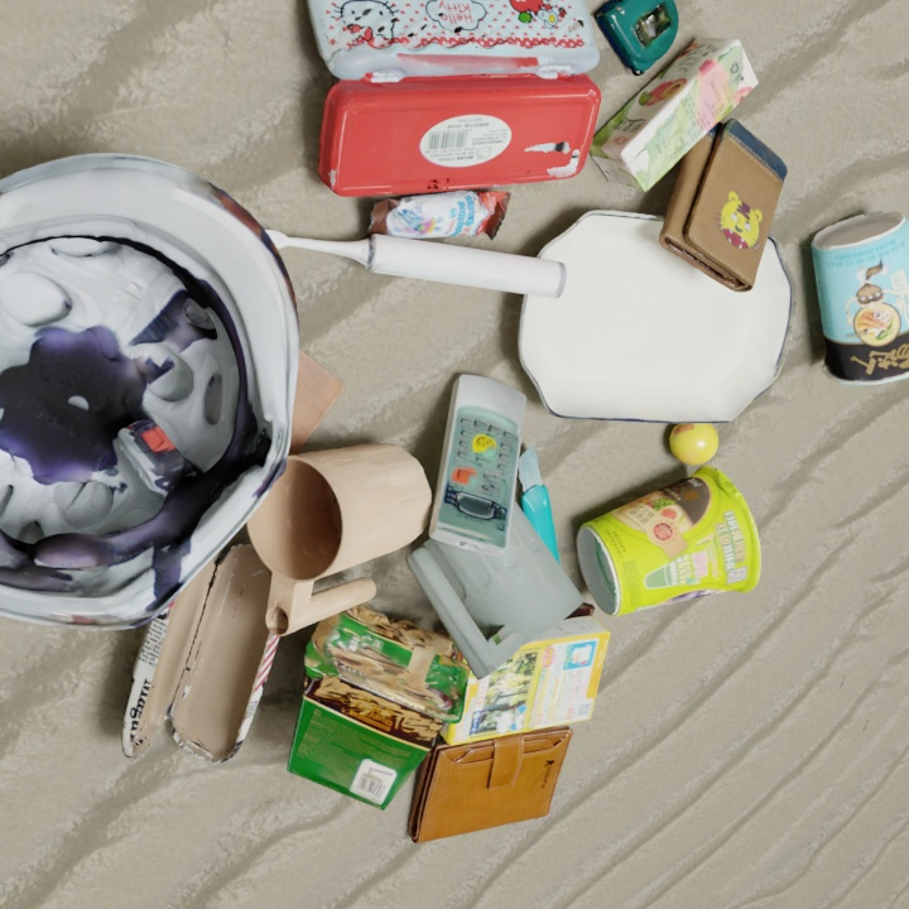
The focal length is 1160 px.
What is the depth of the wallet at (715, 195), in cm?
87.9
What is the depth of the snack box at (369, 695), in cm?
84.8
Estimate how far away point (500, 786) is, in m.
0.97
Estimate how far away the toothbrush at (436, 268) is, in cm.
78.6
